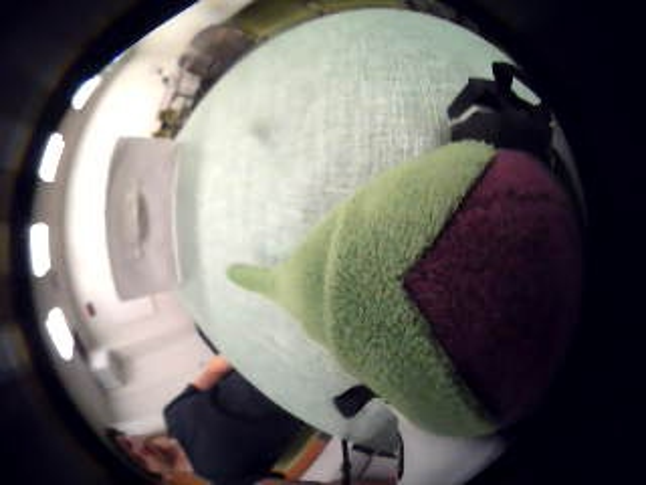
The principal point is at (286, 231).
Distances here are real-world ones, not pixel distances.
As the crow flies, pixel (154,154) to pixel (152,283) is twenty-six centimetres.
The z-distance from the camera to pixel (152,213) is twenty-four centimetres.
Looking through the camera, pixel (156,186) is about twenty-four centimetres away.
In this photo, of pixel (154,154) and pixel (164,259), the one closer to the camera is pixel (154,154).
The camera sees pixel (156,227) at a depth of twenty-five centimetres.
